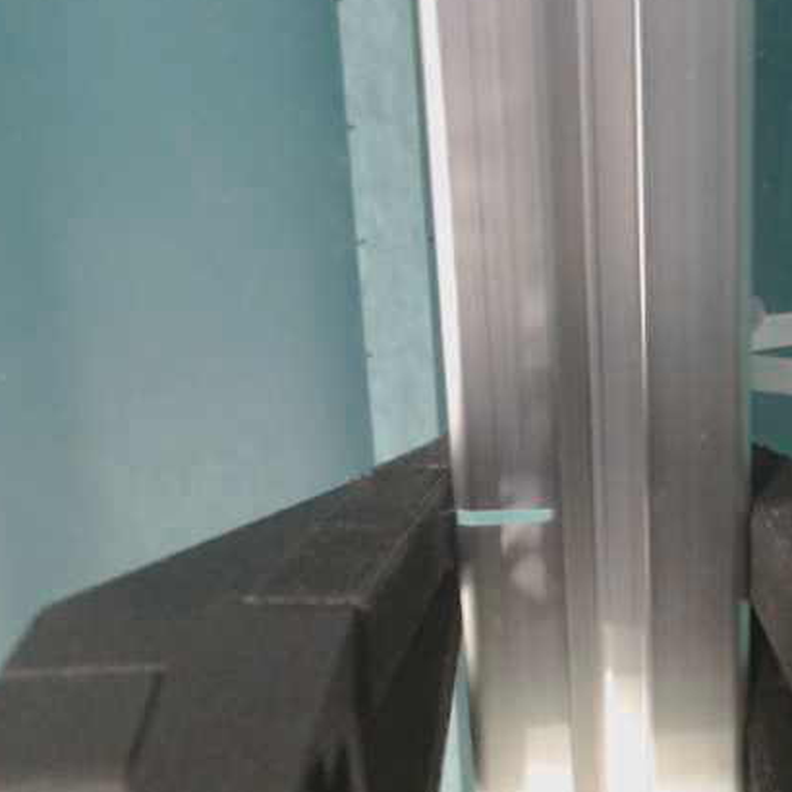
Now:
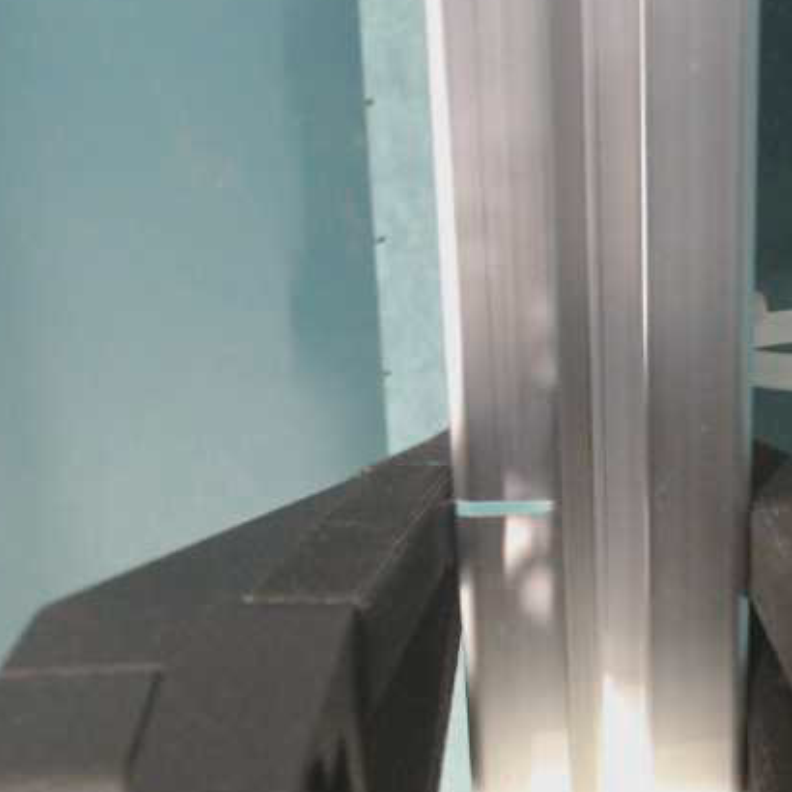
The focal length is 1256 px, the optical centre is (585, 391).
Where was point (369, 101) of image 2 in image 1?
[351, 126]
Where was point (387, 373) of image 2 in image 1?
[371, 359]
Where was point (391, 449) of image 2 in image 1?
[372, 418]
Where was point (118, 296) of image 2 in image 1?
[142, 292]
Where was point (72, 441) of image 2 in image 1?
[104, 415]
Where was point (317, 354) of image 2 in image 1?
[309, 339]
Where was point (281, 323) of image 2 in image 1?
[278, 313]
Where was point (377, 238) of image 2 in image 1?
[359, 240]
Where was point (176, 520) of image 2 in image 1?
[192, 481]
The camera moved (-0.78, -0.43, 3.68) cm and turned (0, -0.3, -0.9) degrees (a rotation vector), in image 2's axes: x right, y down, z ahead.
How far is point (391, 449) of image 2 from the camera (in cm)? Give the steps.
Match in image 1: (372, 418)
Lens distortion: small
Without the rotation = (372, 418) rotated by (0, 0.3, 0.9) degrees = (378, 415)
Shift in y = 415 - 449 = -34 px
Pixels from centre = 415 - 391 = 24 px
Depth = (focal length × move down - pixels from centre × move ahead) / shift = (1256 × (-0.43) - 24 × 3.68) / (-34) = (-540.08 - 88.32) / (-34) = -628.4 / (-34) = 18.5 cm
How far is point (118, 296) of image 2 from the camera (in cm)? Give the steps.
Match in image 1: (142, 292)
Lens distortion: small
Without the rotation = (142, 292) rotated by (0, 0.3, 0.9) degrees = (151, 285)
Shift in x = 151 - 118 = 33 px
Pixels from centre = 151 - 585 = -434 px
Depth = (focal length × move right - pixels from centre × move ahead) / shift = (1256 × (-0.78) - (-434) × 3.68) / 33 = (-979.68 - (-1597.12)) / 33 = 617.44 / 33 = 18.7 cm
